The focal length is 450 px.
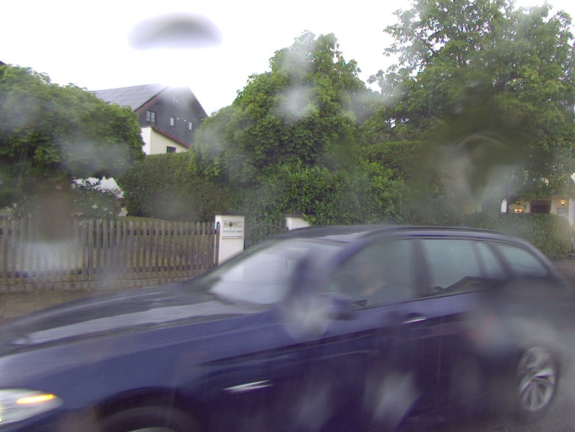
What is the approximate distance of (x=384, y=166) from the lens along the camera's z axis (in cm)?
1177

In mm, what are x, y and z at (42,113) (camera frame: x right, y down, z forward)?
(-5317, -2136, 10246)

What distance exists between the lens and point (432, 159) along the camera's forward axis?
11.5 m

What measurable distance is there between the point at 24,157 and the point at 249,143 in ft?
18.5

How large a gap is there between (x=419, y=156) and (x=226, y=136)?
5.08m

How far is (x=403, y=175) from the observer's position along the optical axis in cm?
1222

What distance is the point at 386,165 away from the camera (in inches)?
488

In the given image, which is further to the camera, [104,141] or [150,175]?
[150,175]

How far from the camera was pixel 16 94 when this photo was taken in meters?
10.1

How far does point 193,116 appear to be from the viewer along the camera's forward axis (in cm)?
1036

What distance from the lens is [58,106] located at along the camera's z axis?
34.1 feet

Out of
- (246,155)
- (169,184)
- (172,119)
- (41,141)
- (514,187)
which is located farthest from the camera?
(172,119)

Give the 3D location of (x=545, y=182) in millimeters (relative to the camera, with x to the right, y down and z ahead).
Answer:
(7692, -968, 12956)

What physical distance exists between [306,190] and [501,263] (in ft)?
19.5

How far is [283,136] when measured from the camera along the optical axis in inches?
377

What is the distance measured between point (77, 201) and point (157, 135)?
52.1ft

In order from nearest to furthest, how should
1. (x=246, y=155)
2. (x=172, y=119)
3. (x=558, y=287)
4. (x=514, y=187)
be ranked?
(x=558, y=287) → (x=246, y=155) → (x=514, y=187) → (x=172, y=119)

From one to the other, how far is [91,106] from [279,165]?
4.92 m

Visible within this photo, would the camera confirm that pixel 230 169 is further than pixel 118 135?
No

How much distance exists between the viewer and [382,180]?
11.1 m

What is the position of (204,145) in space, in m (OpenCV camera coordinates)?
(-1.79, -1.47, 10.03)

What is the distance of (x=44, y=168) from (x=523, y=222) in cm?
1405

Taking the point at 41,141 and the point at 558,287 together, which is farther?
the point at 41,141
